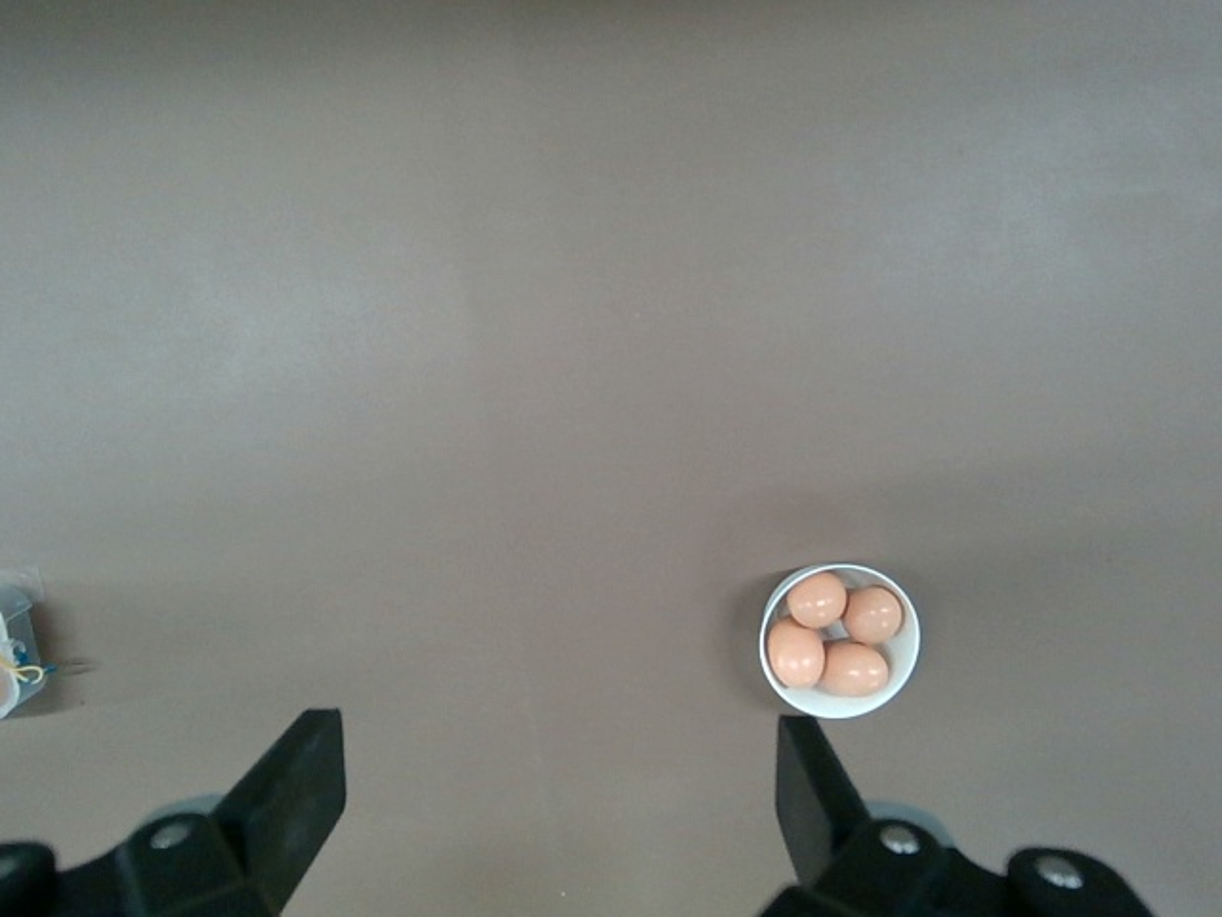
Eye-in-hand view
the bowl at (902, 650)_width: 0.119 m
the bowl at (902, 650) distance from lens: 0.554 m
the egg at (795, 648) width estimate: 0.040 m
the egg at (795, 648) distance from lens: 0.544 m
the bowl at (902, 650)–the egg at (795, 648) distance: 0.084 m
